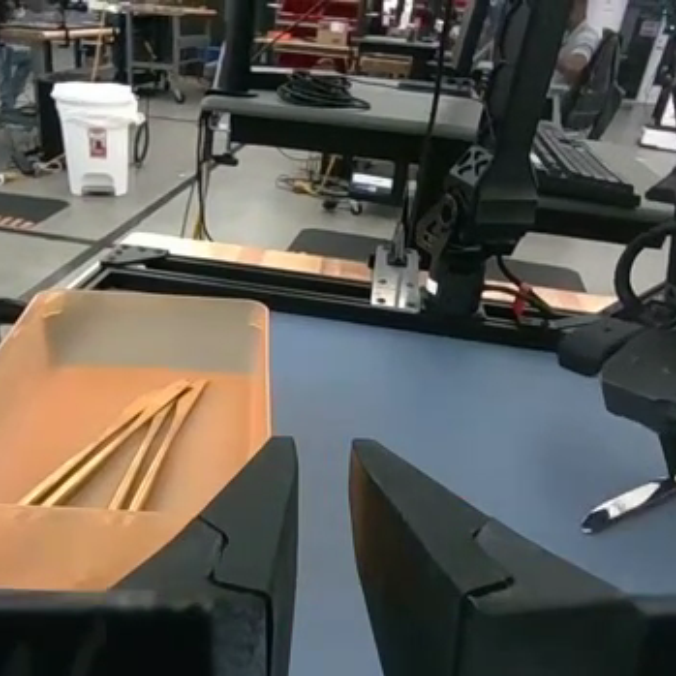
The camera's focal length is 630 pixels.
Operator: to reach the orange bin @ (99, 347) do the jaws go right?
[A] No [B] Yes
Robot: [A] No
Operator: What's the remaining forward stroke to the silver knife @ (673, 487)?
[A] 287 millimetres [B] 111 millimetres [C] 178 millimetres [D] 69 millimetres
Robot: [A] 287 millimetres
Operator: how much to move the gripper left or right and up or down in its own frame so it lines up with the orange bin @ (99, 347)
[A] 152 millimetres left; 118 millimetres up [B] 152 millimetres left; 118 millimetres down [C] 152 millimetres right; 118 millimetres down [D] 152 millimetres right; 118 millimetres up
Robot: [B] 152 millimetres left; 118 millimetres down
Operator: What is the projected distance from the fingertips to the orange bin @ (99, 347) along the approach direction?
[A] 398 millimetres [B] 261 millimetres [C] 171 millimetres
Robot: [A] 398 millimetres
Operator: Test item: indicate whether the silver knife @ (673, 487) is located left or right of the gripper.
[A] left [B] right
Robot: [B] right
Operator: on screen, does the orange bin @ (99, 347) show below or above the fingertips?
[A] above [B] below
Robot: [A] above
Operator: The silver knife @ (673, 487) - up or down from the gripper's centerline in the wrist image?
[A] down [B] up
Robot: [A] down
